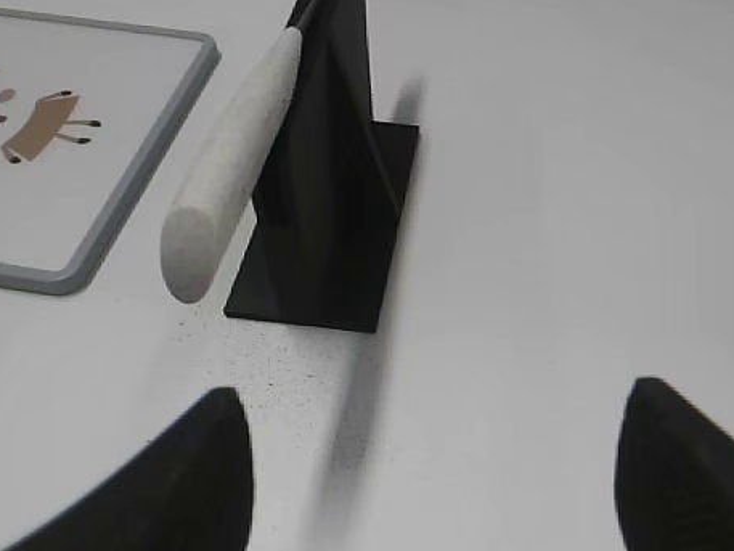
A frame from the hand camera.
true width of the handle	2.0 cm
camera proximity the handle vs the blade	the handle
